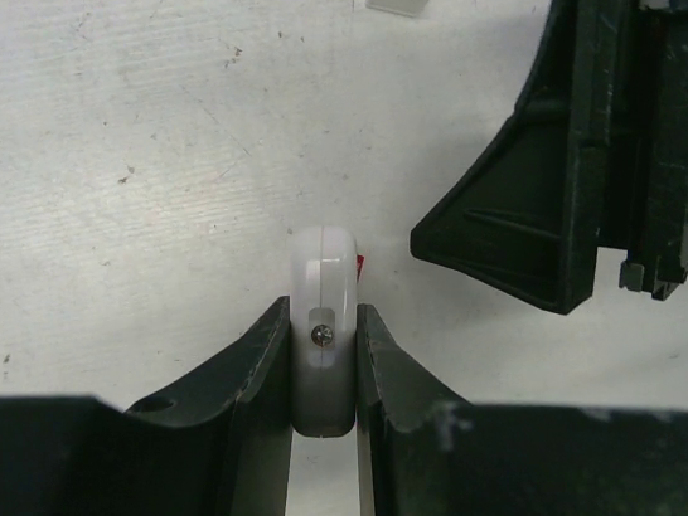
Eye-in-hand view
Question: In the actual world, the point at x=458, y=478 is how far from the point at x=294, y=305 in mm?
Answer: 90

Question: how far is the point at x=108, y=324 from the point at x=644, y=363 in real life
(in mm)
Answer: 289

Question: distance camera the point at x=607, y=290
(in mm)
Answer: 279

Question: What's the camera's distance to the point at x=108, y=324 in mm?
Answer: 233

